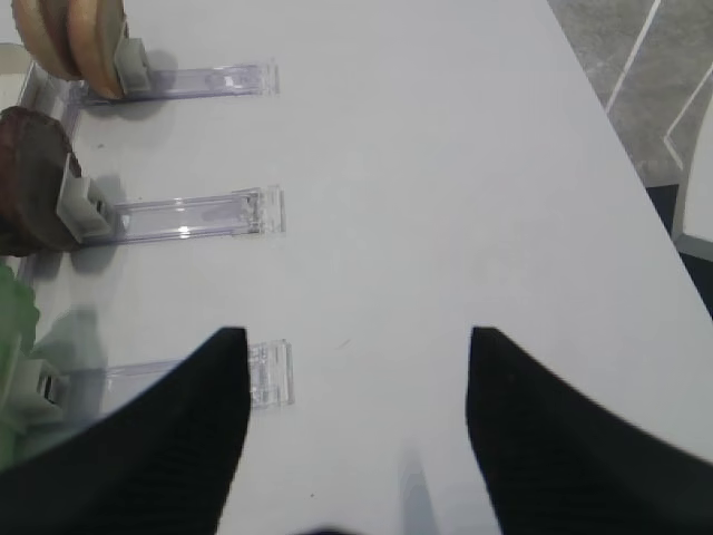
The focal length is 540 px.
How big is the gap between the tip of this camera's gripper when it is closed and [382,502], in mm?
194

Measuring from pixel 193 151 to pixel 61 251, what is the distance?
12.4 cm

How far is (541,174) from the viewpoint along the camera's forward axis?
41.6cm

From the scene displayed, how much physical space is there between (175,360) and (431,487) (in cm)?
16.6

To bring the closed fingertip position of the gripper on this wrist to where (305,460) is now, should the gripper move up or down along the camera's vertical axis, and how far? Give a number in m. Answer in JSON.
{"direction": "down", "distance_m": 0.082}

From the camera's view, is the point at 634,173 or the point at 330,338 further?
the point at 634,173

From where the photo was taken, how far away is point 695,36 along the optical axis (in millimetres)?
1718

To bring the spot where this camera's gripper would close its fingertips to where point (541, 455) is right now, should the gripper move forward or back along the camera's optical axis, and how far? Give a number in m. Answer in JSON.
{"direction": "back", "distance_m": 0.040}

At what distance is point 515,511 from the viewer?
0.09 meters

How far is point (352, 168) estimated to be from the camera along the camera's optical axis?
0.42m

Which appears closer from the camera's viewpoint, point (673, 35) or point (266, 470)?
point (266, 470)

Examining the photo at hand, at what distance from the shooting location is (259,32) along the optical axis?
51.0 cm

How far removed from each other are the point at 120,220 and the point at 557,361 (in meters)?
0.31

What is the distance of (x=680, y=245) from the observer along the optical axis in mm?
472

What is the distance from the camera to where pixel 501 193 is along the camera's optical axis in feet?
1.33

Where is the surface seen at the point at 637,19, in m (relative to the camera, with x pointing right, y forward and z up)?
(0.888, 1.754, 0.738)

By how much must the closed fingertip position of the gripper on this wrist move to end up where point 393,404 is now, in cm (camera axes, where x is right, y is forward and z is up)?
(2.0, 19.7, -5.6)

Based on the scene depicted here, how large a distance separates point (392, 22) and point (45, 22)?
0.964ft

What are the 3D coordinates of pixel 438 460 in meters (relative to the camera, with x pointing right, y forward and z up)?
(0.043, 0.299, -0.115)

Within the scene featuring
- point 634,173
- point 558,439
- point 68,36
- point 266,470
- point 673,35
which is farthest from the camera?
point 673,35

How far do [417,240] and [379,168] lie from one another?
2.82 inches

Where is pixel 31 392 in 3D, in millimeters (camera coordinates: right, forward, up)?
(-167, 279, -73)

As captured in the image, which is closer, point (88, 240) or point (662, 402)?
point (662, 402)

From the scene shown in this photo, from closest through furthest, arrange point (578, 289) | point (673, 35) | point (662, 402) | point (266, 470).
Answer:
point (266, 470)
point (662, 402)
point (578, 289)
point (673, 35)

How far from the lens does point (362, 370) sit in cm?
32.7

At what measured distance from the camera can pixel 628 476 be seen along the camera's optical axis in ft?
0.21

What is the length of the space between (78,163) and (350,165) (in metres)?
0.19
